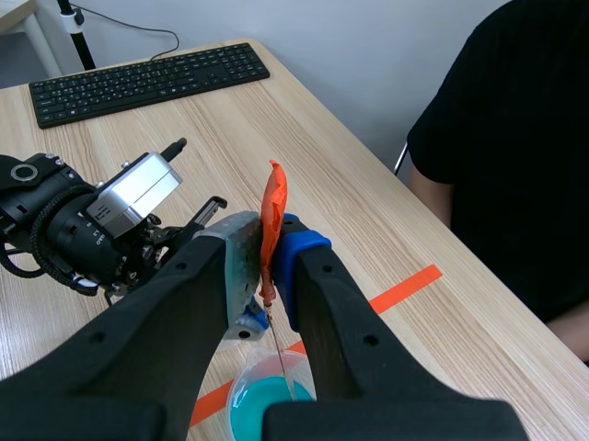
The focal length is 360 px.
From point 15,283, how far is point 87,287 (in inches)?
9.63

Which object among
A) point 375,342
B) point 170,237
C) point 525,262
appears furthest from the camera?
point 525,262

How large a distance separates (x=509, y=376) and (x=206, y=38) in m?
0.871

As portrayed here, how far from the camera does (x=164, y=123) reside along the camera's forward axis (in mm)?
623

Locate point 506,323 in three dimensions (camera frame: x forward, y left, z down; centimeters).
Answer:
(44.6, -25.9, 13.2)

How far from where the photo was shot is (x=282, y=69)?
752mm

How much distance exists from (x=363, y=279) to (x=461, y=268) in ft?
0.456

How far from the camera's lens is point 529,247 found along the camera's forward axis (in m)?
0.539

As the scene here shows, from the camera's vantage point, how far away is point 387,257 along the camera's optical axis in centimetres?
49.3

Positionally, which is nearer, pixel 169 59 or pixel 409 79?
pixel 169 59

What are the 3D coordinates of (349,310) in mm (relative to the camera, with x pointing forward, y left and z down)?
(75, -10, 19)

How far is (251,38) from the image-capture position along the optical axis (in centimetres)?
81.6

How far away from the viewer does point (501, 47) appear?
452 millimetres

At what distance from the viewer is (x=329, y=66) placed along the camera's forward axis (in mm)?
838

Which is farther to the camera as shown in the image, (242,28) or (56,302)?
(242,28)

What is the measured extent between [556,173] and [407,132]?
20.45 inches

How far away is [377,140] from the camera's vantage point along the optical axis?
3.200ft

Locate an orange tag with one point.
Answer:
(274, 197)
